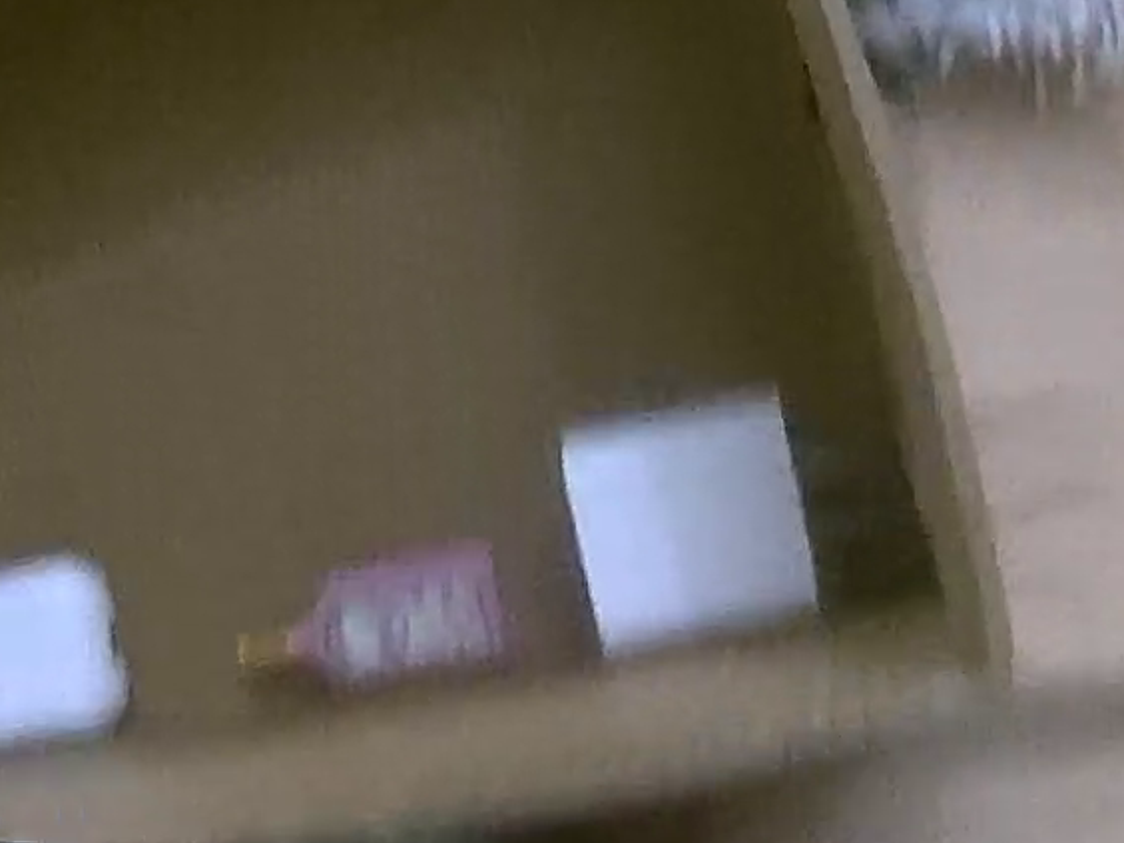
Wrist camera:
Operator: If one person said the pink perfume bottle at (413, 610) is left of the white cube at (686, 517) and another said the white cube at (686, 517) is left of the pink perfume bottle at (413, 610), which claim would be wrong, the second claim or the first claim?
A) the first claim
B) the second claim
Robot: B)
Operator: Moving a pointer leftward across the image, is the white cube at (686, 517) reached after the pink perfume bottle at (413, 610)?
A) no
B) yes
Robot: A)
